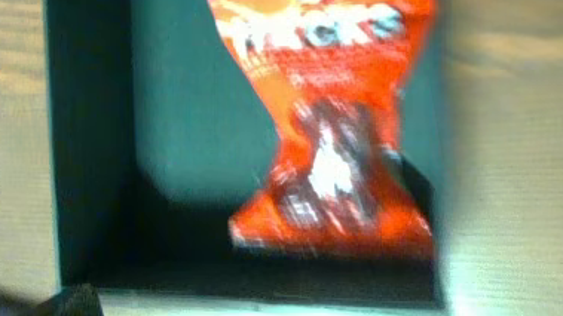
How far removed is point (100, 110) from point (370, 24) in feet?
0.523

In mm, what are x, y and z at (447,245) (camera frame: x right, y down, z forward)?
(100, 52, 281)

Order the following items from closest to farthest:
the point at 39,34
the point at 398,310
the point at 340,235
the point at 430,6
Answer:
1. the point at 398,310
2. the point at 430,6
3. the point at 340,235
4. the point at 39,34

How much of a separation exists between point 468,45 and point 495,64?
19 millimetres

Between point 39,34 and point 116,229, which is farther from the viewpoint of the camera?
point 39,34

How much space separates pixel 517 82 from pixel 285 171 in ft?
0.465

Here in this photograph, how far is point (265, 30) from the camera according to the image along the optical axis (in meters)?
0.260

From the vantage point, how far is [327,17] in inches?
9.73

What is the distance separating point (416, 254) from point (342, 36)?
12.2 centimetres

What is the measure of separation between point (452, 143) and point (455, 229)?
0.051 m

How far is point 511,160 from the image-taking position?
0.876 ft

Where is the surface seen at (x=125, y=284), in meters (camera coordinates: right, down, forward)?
(-0.082, 0.067, 0.267)

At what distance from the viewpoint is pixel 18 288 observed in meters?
0.363

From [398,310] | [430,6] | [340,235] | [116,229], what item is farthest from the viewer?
[116,229]

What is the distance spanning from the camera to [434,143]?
10.92 inches

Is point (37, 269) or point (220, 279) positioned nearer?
point (220, 279)

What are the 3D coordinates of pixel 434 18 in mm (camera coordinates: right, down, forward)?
(89, -81, 271)

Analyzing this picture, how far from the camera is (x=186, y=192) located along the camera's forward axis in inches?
12.50

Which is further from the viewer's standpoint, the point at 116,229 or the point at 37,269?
the point at 37,269

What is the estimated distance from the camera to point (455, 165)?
0.904 ft

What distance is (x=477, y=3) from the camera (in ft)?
0.866

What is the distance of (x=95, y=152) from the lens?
0.280 m

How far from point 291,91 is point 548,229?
0.550ft
